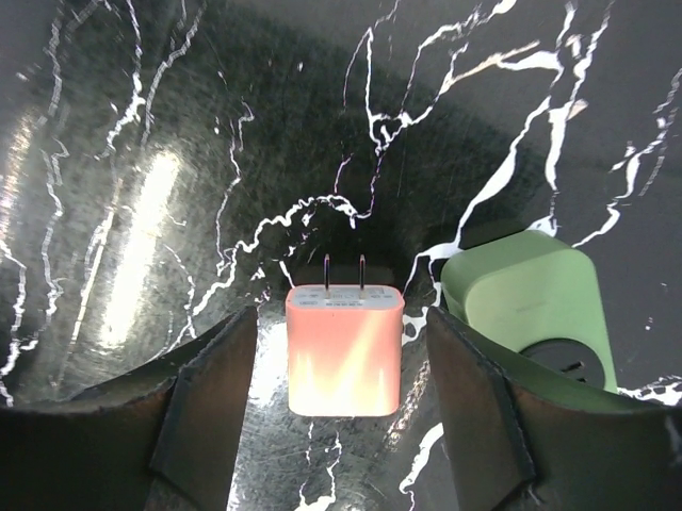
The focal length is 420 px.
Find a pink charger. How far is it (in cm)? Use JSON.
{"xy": [344, 329], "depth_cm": 14.3}
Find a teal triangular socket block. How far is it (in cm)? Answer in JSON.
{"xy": [524, 287], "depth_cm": 13.7}
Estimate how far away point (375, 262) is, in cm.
16.5
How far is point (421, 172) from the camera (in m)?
0.155
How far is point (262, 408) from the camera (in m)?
0.183
